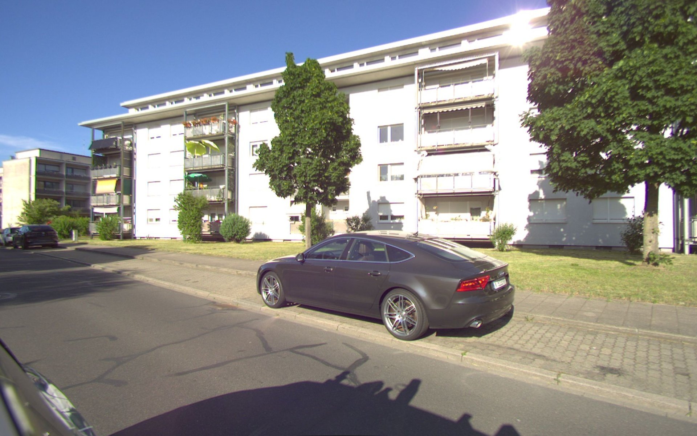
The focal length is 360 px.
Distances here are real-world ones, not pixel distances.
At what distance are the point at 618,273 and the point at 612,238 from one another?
13.4m

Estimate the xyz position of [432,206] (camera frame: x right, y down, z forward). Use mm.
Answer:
(6169, -688, 25008)

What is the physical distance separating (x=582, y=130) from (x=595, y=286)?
13.0 ft

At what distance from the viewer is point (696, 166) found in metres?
8.35

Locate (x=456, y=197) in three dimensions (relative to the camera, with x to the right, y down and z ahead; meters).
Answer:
(7.04, -1.16, 22.60)

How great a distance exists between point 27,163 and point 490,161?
70270 millimetres

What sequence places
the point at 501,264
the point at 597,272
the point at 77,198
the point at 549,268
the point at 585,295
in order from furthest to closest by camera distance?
the point at 77,198
the point at 549,268
the point at 597,272
the point at 585,295
the point at 501,264

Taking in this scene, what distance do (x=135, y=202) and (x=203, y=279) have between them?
3184 centimetres

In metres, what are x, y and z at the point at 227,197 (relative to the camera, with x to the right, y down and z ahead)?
(-9.78, -1.60, 30.53)

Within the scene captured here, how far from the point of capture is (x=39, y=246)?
23573 mm

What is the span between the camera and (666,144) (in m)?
8.40

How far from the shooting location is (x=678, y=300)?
6181 mm

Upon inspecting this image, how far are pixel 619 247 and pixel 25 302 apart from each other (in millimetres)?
25466

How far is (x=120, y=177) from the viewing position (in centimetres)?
3644

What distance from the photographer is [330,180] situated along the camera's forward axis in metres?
14.7

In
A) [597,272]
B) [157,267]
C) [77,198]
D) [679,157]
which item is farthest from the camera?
[77,198]

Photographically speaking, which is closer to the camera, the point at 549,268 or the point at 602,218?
the point at 549,268

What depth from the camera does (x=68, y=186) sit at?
63.0 meters

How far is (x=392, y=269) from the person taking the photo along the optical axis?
503 centimetres

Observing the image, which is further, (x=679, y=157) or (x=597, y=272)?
(x=597, y=272)

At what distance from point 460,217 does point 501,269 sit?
20.4 meters

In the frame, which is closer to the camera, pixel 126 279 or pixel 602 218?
pixel 126 279

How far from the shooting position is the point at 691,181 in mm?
8767
